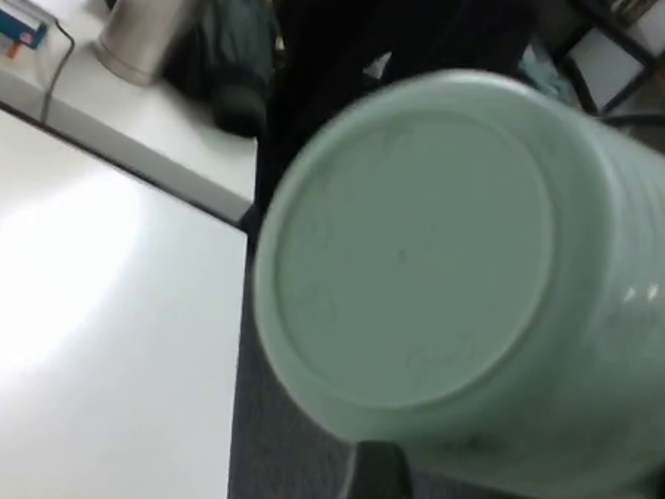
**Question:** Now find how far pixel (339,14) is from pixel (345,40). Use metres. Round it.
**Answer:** ~0.04 metres.

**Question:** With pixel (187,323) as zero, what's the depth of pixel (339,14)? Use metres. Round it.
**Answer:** ~0.53 metres.

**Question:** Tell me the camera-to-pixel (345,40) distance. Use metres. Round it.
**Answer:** ~1.31 metres.

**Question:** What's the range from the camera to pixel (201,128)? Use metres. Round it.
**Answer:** ~0.91 metres.

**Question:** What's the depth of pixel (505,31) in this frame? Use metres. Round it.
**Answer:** ~1.29 metres.

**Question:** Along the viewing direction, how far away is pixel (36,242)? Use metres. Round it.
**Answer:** ~0.71 metres.

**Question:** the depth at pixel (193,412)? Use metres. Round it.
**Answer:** ~0.68 metres.

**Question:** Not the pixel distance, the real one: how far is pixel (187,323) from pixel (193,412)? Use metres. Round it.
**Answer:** ~0.09 metres.

